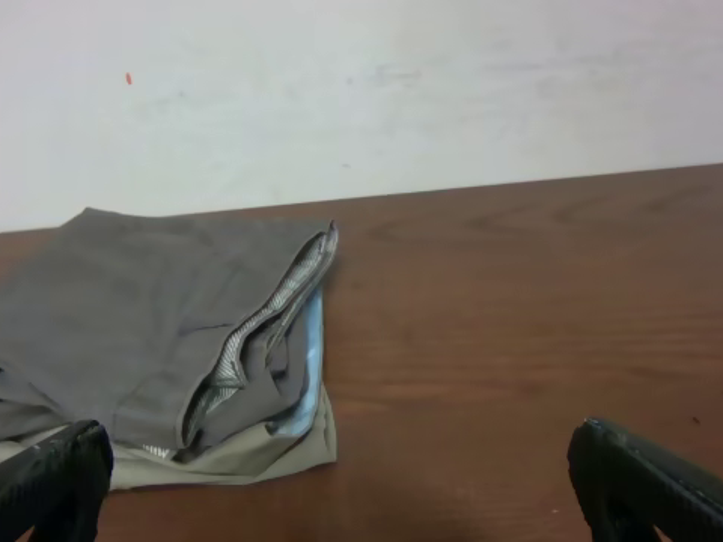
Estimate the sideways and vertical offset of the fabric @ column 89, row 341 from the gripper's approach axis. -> It's 15.2 cm left and 9.4 cm down.
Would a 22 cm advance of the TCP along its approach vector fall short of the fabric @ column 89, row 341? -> no
